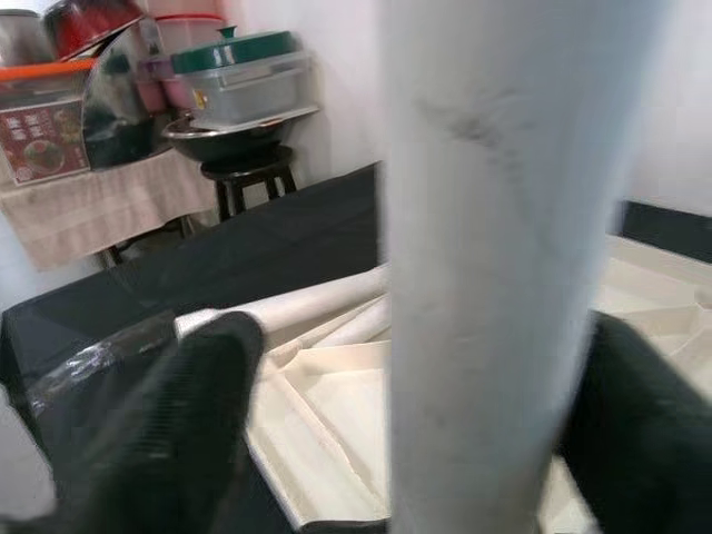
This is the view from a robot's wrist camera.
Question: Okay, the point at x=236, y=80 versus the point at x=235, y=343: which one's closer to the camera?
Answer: point at x=235, y=343

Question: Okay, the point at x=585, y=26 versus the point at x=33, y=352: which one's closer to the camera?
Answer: point at x=585, y=26

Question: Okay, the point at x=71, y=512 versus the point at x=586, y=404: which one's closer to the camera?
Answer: point at x=71, y=512

